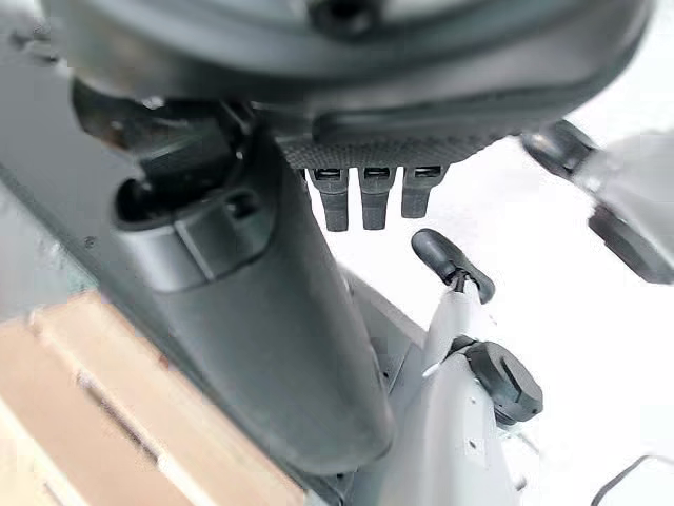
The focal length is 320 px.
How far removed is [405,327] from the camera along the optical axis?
708 millimetres

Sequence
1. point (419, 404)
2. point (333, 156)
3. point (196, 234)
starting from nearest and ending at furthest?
point (196, 234) < point (333, 156) < point (419, 404)

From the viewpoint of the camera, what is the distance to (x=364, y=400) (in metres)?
0.081

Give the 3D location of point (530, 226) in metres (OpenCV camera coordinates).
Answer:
(0.360, -0.067, 0.588)

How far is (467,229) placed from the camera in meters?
0.627

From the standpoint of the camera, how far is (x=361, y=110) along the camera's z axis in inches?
2.19

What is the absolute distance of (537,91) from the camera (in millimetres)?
52

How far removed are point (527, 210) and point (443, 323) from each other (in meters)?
0.298

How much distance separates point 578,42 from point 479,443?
295 mm

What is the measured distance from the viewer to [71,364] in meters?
0.353

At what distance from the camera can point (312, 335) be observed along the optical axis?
6.8 cm

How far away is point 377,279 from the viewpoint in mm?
715

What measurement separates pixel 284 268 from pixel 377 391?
4.8 cm

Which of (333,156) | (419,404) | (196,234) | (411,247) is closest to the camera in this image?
(196,234)

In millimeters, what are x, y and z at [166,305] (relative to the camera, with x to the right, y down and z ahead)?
(-32, 8, 60)

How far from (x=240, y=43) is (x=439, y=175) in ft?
0.355

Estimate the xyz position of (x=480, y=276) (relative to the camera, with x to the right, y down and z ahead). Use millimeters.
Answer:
(288, 28, 631)

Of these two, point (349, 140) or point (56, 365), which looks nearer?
point (349, 140)

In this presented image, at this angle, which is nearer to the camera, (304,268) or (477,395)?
(304,268)

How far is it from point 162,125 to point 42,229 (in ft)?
1.857

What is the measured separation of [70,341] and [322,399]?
0.432 meters

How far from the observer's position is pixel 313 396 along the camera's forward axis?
0.071 metres
